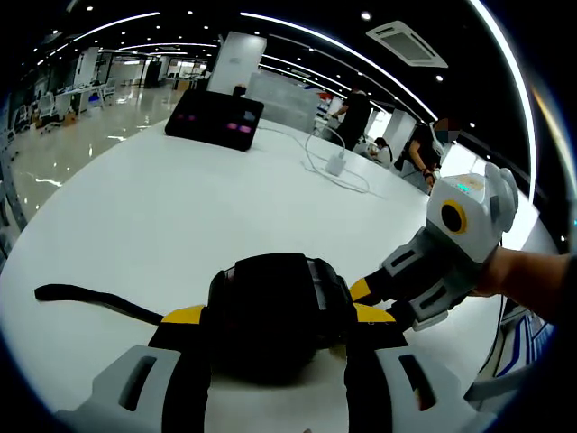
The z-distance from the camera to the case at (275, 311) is 3 inches.
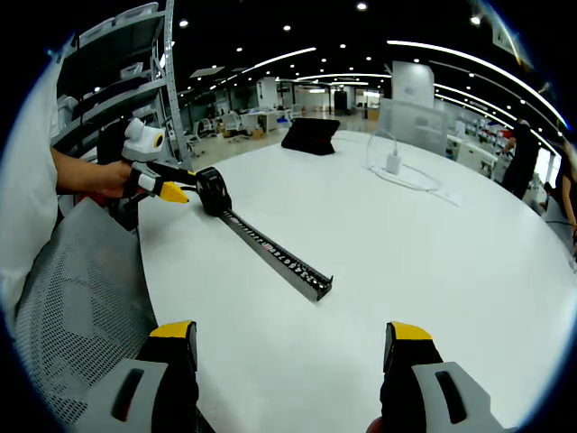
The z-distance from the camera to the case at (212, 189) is 13 inches.
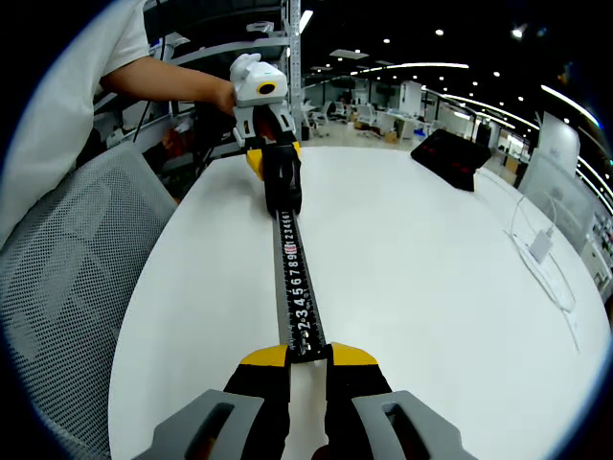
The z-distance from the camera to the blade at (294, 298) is 6 inches.
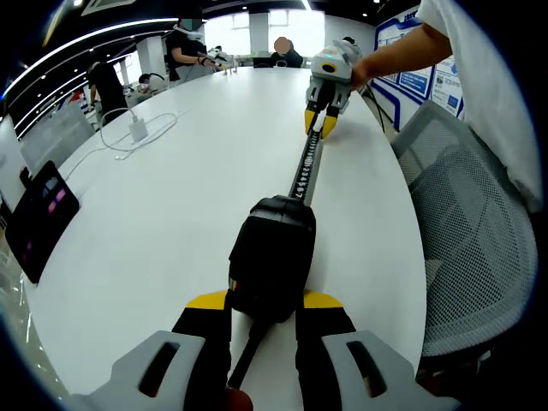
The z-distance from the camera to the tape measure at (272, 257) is 3 inches.
